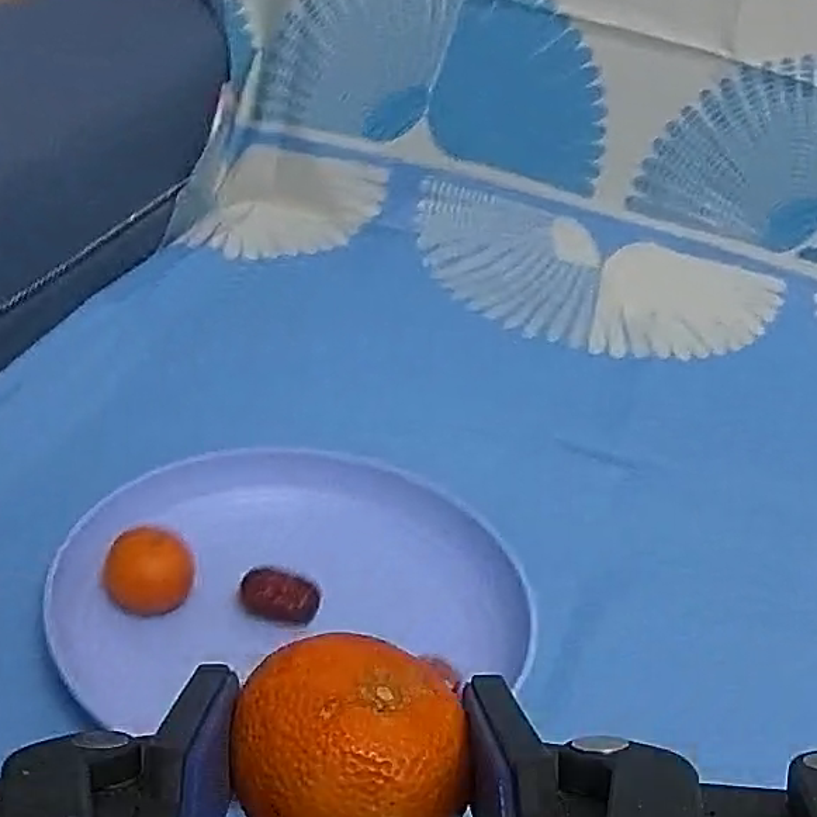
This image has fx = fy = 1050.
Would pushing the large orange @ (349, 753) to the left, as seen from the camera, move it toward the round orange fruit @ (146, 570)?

yes

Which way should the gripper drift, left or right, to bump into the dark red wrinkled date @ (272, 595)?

left

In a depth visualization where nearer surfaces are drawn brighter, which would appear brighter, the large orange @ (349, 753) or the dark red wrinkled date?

the large orange

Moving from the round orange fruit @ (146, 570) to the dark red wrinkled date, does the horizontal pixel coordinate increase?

yes

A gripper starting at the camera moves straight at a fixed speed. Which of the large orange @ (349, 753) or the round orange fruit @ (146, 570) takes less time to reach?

the large orange

